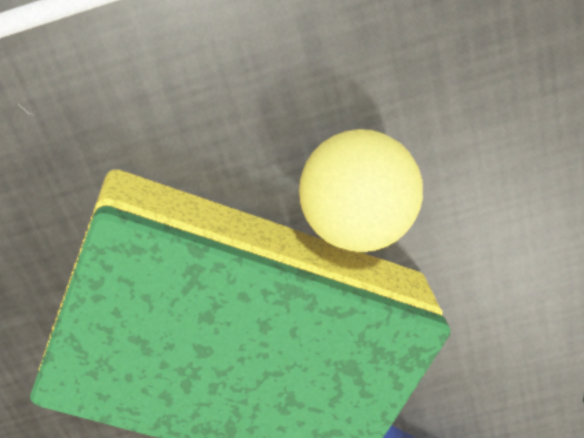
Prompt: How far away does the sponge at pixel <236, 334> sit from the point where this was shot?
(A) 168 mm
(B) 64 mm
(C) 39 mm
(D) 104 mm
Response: A

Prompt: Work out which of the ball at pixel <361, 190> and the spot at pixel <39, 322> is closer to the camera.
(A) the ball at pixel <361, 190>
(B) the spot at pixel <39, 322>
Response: A

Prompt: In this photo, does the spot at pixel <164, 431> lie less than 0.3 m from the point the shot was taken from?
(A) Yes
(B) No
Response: A

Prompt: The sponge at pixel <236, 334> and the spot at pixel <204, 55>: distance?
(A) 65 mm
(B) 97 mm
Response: A

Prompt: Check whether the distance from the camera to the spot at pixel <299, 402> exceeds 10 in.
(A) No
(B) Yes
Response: A

